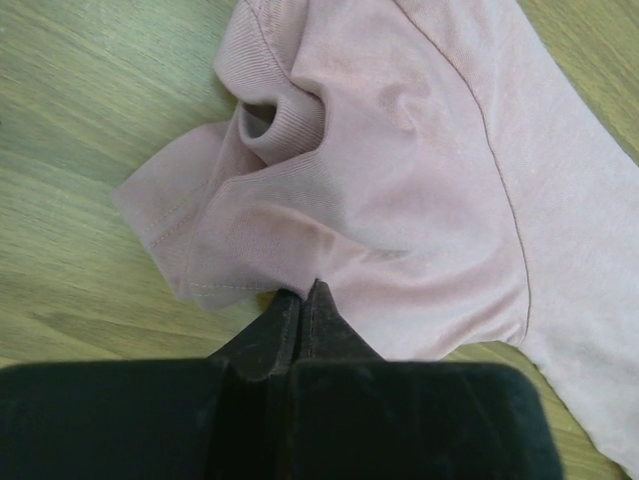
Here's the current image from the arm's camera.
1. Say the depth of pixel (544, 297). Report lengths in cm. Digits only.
23.6
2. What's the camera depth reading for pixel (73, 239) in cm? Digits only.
16.3
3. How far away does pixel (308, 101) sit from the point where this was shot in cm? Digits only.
14.9
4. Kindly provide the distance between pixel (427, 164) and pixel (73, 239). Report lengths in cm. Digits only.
15.8
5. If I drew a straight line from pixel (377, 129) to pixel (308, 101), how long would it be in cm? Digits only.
3.0
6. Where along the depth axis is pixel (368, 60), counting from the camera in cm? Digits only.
16.2
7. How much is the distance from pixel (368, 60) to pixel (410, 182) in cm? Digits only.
5.4
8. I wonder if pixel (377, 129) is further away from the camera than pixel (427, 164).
No
